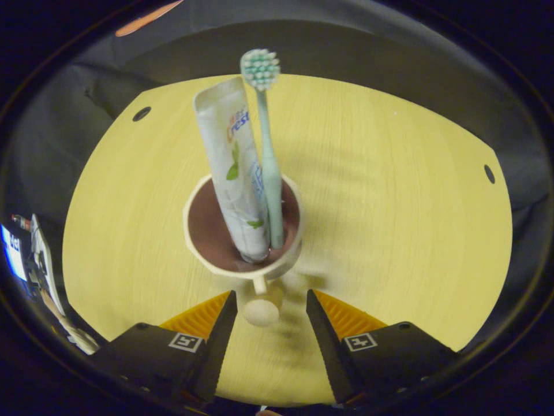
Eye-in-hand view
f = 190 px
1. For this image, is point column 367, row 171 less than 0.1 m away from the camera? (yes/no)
no
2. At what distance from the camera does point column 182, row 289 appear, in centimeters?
19.4 cm
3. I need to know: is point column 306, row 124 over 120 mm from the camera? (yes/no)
yes
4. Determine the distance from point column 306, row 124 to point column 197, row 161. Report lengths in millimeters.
173 mm
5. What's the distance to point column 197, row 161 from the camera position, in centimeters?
24.4 cm
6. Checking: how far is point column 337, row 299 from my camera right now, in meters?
0.120 m
